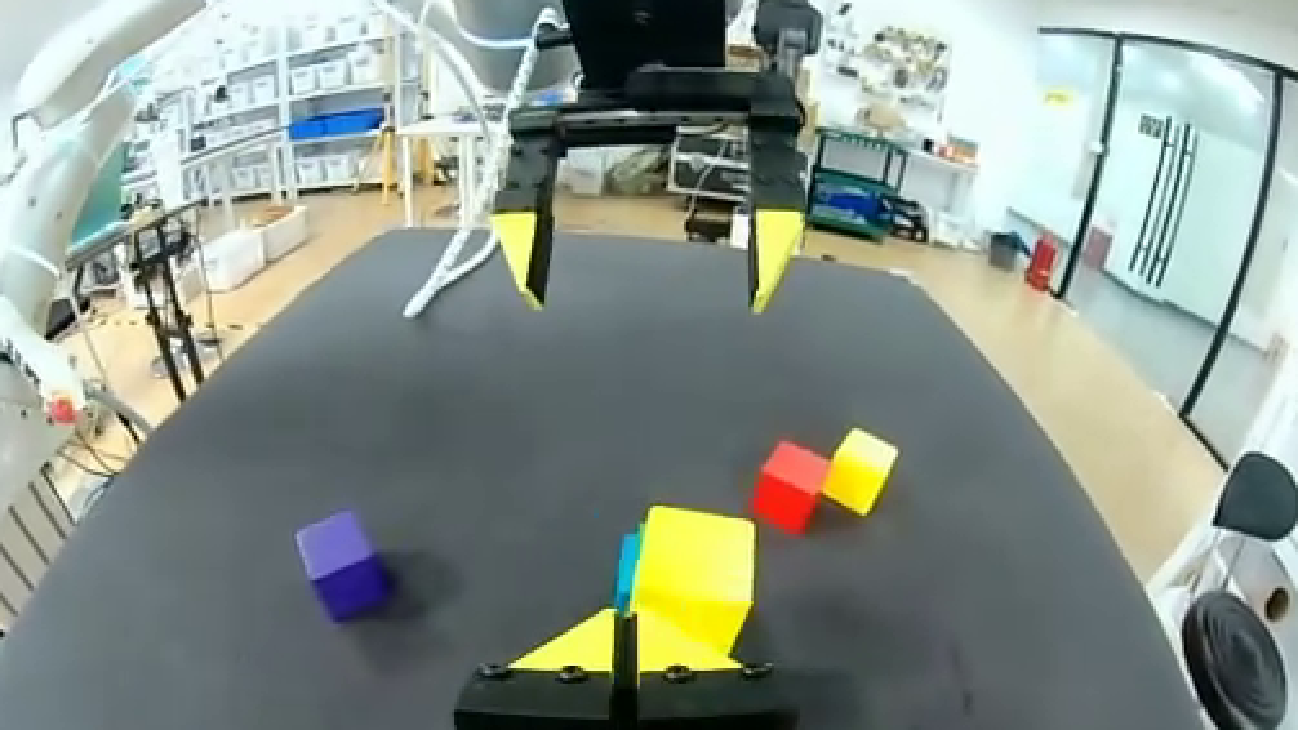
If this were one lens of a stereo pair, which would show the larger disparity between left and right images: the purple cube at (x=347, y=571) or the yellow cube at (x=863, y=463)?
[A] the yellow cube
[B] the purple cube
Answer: B
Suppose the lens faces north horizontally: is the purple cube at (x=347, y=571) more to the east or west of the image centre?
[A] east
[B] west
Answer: B
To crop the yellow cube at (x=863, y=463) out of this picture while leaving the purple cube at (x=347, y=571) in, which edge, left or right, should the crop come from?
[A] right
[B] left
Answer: A
